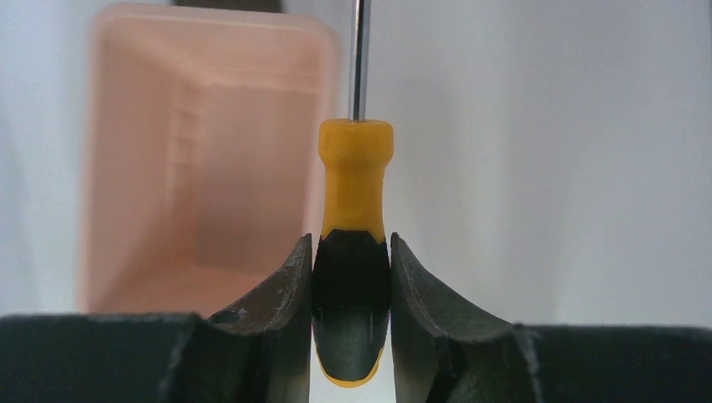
screwdriver pixel: x=353, y=193
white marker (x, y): Not in frame
the spot at x=51, y=70 ↔ the spot at x=692, y=229 distance: 31.0 inches
bin pixel: x=143, y=176
